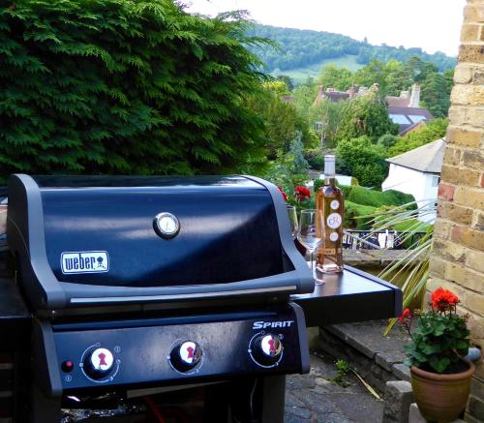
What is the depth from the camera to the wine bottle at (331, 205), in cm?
193.7
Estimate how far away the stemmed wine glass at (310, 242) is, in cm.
192.2
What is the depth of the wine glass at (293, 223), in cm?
175.2
